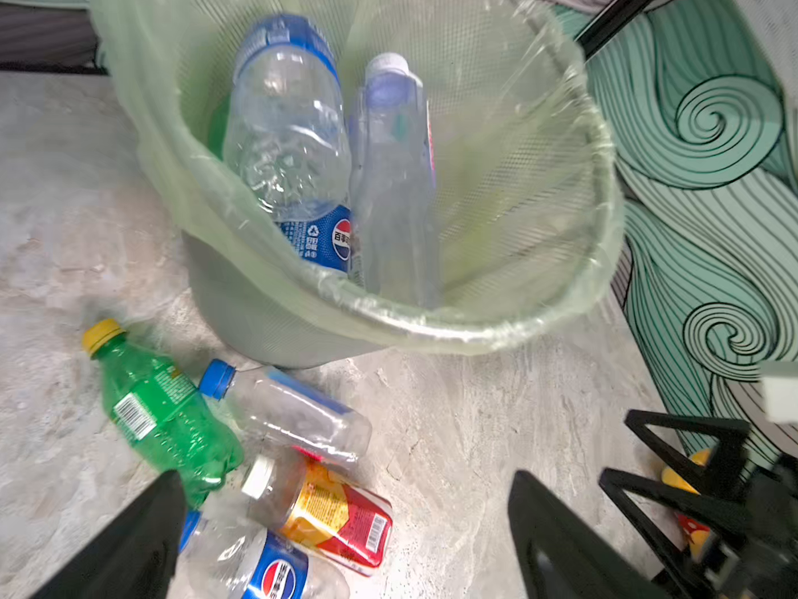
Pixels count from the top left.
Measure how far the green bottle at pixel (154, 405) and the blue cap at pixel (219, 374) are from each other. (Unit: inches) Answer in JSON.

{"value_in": 2.3}

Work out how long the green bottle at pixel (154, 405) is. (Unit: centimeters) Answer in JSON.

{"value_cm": 15.8}

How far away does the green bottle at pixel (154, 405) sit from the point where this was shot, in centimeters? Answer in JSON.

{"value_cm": 29.7}

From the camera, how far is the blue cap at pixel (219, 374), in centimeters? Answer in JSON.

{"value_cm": 34.0}

